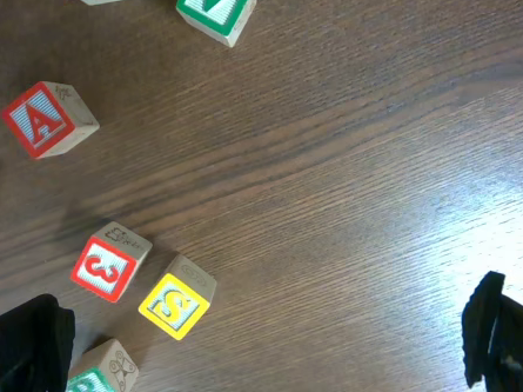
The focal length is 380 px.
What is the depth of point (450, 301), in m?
0.239
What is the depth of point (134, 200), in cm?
23.5
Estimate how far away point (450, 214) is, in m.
0.230
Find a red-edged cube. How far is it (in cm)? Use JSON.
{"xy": [116, 250], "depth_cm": 21.0}
